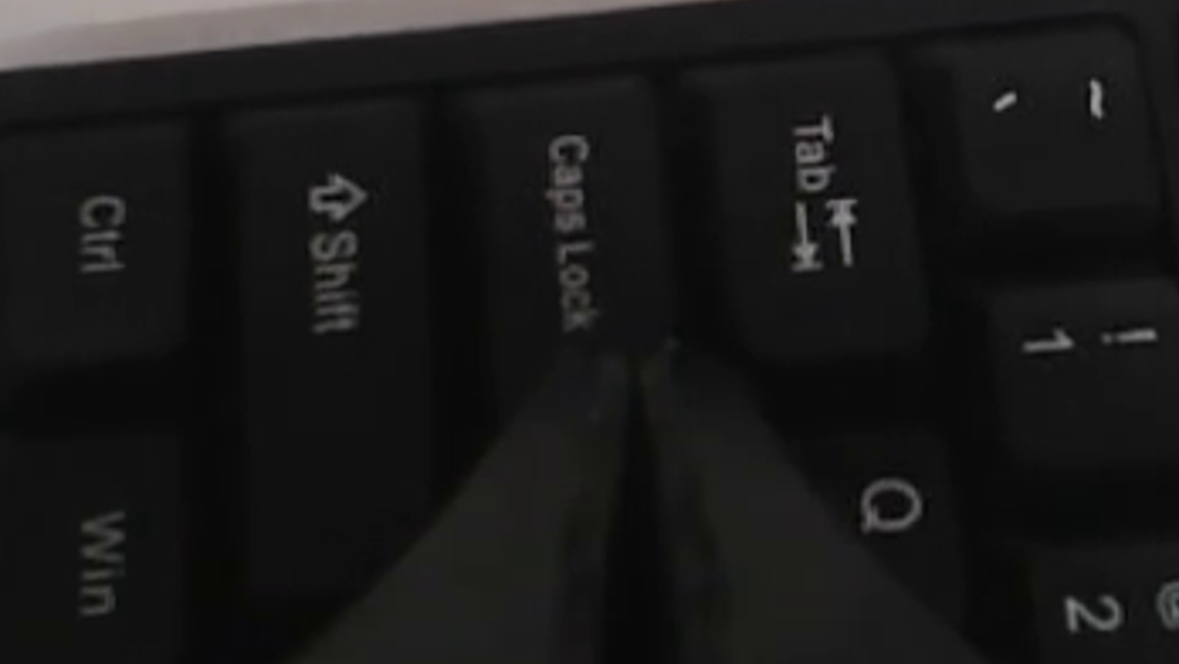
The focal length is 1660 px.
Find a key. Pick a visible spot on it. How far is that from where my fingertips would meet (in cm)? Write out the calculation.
Where the fingertips would meet: at (633, 560), depth: about 12.0 cm
Key: at (811, 211), depth: about 12.7 cm
Forward = object depth - fingertip depth = 12.7 - 12.0 = 0.7 cm
Right of the fingertips: about 1.4 cm
Down from the fingertips: about -2.5 cm
Total distance = sqrt(forward^2 + right^2 + down^2) = sqrt(0.7^2 + 1.4^2 + (-2.5)^2) = 2.9 cm
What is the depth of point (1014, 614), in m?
0.119
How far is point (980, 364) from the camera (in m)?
0.123
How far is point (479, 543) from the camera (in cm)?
8.8
